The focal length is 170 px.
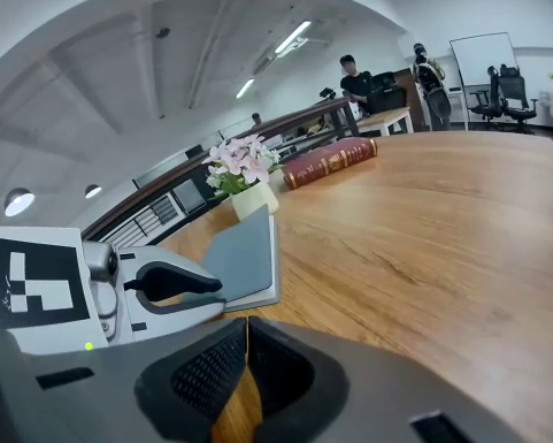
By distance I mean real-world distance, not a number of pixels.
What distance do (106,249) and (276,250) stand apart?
0.207 metres

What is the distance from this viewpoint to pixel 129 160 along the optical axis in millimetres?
3805

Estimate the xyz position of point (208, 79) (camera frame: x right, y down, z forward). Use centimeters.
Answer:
(-166.6, -383.3, 371.0)

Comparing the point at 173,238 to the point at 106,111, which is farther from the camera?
the point at 106,111

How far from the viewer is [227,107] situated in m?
4.999

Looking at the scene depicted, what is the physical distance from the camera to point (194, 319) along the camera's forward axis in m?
0.131

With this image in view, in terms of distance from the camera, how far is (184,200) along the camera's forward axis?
5.034 meters

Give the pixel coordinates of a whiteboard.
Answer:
[483,55]

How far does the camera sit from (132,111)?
3042 mm

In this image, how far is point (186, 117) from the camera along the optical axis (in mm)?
4495

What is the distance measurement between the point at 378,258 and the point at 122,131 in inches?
229.74

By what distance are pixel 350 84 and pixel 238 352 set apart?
9.140 ft

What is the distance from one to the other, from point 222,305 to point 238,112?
6.423m

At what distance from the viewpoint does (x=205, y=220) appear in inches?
23.13

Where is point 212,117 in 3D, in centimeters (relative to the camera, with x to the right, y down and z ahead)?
(-198.0, -339.5, 492.8)

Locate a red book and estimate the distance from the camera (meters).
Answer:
[330, 161], 0.454 meters

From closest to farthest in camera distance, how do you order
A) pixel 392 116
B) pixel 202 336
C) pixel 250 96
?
pixel 202 336 < pixel 392 116 < pixel 250 96

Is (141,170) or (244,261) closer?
(244,261)

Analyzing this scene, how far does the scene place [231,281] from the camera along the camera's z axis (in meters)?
0.210
